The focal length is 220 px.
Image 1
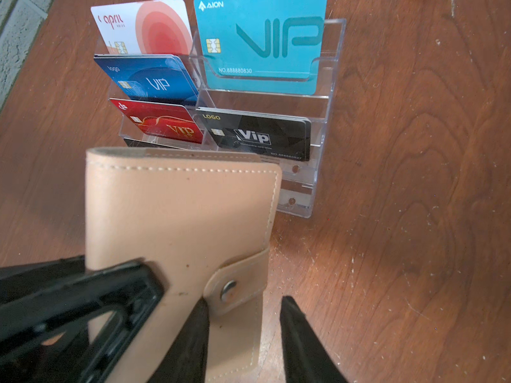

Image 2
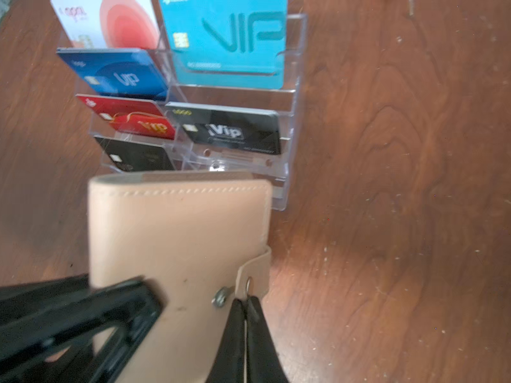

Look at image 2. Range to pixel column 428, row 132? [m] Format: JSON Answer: {"result_m": 0.196}
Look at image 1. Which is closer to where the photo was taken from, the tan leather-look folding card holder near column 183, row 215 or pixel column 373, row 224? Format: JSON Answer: {"result": "tan leather-look folding card holder near column 183, row 215"}
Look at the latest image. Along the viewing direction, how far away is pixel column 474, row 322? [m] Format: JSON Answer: {"result_m": 0.172}
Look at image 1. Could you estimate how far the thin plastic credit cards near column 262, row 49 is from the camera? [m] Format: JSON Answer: {"result_m": 0.145}
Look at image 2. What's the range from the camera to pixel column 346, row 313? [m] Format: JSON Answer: {"result_m": 0.188}
